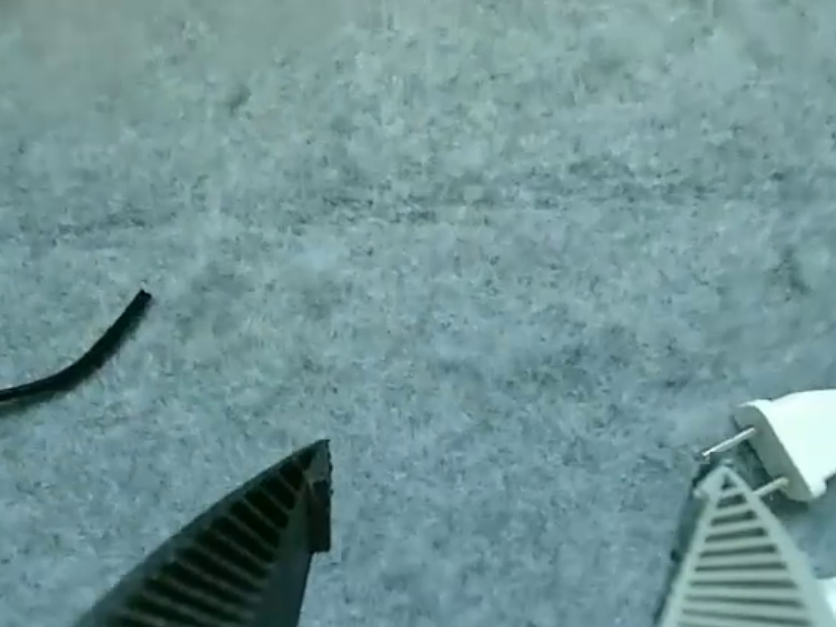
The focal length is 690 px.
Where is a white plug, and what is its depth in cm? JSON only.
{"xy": [804, 435], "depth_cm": 15.4}
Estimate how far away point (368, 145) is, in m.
0.20
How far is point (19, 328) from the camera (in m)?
0.21
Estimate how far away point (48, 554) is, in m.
0.19
